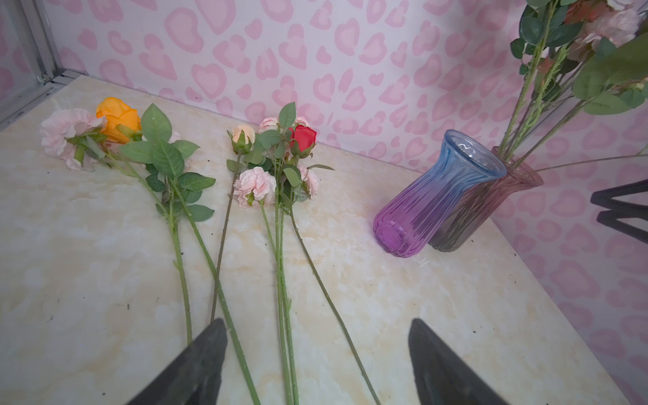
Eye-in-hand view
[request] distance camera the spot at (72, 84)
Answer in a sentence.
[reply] The spot at (72, 84) lies at roughly 42.9 cm from the camera.
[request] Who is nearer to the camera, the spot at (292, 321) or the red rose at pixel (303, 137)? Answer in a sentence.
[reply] Between the spot at (292, 321) and the red rose at pixel (303, 137), the one that comes first in depth is the spot at (292, 321).
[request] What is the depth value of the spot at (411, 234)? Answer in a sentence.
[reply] Relative to the camera, the spot at (411, 234) sits at a depth of 41.3 cm.
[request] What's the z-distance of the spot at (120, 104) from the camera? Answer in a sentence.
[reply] In camera coordinates, the spot at (120, 104) has a depth of 35.0 cm.
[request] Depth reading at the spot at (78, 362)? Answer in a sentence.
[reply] The estimated depth of the spot at (78, 362) from the camera is 20.9 cm.
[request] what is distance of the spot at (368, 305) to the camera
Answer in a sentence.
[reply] The spot at (368, 305) sits 36.2 cm from the camera.
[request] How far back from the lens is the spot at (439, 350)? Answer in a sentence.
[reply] The spot at (439, 350) lies at roughly 7.3 cm from the camera.
